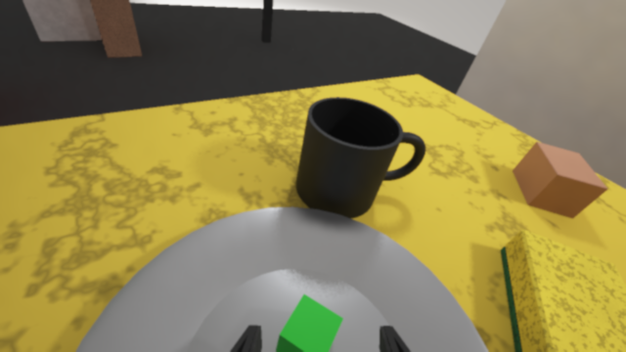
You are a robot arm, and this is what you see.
Prompt: At what distance from the camera does the block seen at (558, 180) appear?
[1] 18 centimetres [2] 28 centimetres
Response: [2] 28 centimetres

Prompt: At what distance from the camera does the mug seen at (346, 165) appear?
[1] 10 centimetres [2] 4 centimetres [3] 21 centimetres [4] 45 centimetres
Response: [3] 21 centimetres

Prompt: At what distance from the camera does pixel (121, 222) appear?
[1] 11 centimetres [2] 21 centimetres
Response: [2] 21 centimetres

Prompt: At what distance from the camera does the sponge seen at (562, 297) appear?
[1] 78 centimetres [2] 30 centimetres [3] 19 centimetres [4] 49 centimetres
Response: [3] 19 centimetres

Prompt: At what distance from the camera does the cube seen at (309, 328) appear?
[1] 10 centimetres [2] 15 centimetres
Response: [2] 15 centimetres

Prompt: At what distance from the camera does pixel (420, 141) appear?
[1] 7 centimetres [2] 24 centimetres [3] 10 centimetres [4] 16 centimetres
Response: [2] 24 centimetres

Prompt: Which is farther out, pixel (522, 299) or pixel (287, 81)?
[1] pixel (522, 299) [2] pixel (287, 81)
Response: [2] pixel (287, 81)

